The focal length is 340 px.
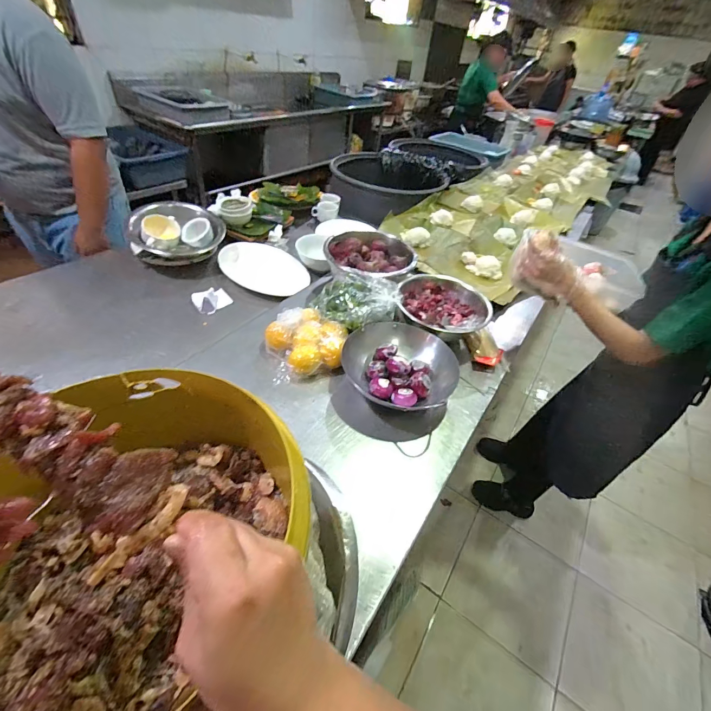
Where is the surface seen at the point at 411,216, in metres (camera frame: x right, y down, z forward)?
(0.247, -0.611, 1.514)

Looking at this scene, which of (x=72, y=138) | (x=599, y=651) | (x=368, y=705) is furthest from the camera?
(x=599, y=651)

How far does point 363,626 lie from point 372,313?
0.600m

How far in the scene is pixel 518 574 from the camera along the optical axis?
132.6 centimetres

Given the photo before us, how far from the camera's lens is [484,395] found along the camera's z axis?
2.647 feet

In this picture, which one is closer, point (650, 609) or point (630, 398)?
point (630, 398)

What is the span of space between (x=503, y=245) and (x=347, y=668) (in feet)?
4.641

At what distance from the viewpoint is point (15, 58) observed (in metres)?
1.036

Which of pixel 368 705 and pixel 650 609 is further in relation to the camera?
pixel 650 609

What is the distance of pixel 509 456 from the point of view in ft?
4.903

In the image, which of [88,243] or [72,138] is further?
[88,243]

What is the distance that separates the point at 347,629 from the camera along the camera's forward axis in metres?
0.384

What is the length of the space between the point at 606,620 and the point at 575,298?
4.250ft

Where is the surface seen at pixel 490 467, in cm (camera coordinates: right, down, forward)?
(64.4, 53.8, 164.6)

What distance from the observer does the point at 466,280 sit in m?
1.150

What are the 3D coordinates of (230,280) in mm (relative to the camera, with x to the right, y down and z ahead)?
(-409, -246, 1129)

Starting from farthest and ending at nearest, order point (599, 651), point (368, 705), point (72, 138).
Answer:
point (599, 651) > point (72, 138) > point (368, 705)

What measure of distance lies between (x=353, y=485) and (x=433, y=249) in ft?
3.199

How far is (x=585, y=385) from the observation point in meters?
1.156

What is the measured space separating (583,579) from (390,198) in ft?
6.334

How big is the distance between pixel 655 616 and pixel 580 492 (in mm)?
664

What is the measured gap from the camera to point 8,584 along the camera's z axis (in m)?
0.303

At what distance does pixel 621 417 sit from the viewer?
105.2 centimetres
